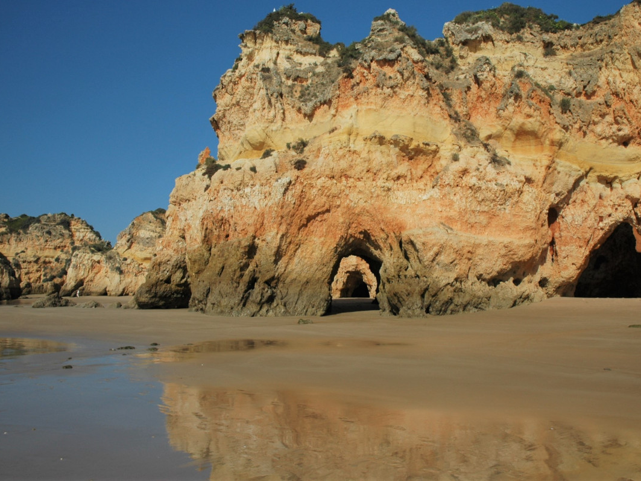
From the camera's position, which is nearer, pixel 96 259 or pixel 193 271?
pixel 193 271

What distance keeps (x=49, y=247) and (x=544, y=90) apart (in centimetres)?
3704

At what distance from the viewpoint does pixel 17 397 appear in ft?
16.2

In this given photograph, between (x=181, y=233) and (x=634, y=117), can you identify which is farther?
(x=181, y=233)

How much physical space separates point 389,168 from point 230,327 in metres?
6.42

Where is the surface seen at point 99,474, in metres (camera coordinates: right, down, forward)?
(-1.32, 1.39, 3.07)

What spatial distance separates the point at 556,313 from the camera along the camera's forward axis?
1224cm

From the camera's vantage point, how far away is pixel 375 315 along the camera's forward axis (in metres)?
14.9

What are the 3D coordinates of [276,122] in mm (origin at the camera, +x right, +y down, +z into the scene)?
(-1437, -3872, 16657)

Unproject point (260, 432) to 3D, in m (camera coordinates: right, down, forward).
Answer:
(-0.45, 1.45, 3.85)

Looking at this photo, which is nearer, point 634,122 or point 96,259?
point 634,122

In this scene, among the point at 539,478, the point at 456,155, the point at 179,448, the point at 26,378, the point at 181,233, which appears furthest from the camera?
the point at 181,233

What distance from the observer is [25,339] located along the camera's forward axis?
9.83 m

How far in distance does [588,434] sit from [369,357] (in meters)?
3.81

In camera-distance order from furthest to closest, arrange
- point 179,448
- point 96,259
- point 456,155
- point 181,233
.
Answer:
point 96,259 > point 181,233 > point 456,155 > point 179,448

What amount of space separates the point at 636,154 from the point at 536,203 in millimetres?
3794

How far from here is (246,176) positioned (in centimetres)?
1525

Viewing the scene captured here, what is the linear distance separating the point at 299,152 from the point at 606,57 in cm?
1005

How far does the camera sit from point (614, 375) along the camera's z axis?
5660 millimetres

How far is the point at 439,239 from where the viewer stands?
1351 centimetres

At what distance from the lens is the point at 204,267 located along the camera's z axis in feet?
52.1

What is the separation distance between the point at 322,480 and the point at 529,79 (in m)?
15.1

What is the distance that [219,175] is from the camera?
15925mm
